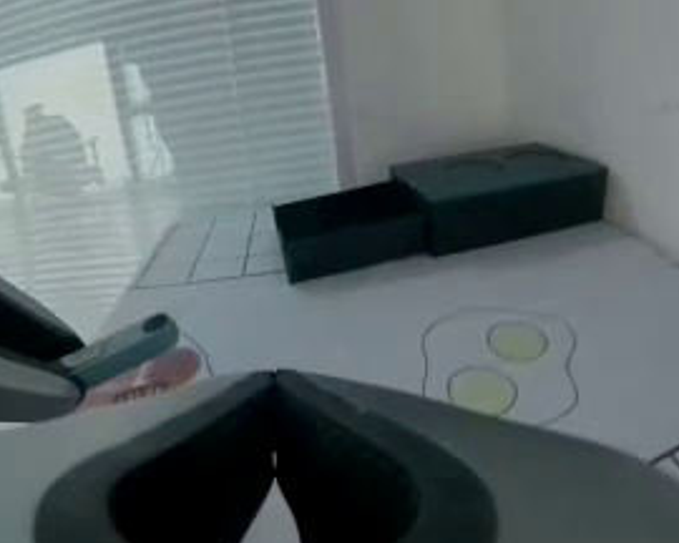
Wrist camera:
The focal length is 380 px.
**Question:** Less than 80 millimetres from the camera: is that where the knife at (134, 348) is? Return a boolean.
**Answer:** false

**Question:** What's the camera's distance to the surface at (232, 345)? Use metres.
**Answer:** Estimated at 0.330 metres.

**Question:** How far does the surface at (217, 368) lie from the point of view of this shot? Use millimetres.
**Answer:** Approximately 305 millimetres.

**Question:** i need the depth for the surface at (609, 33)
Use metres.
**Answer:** I'd say 0.342 metres.

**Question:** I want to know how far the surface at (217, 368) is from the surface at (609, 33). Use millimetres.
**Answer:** About 535 millimetres, straight-line.

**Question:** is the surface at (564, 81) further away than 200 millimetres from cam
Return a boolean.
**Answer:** true

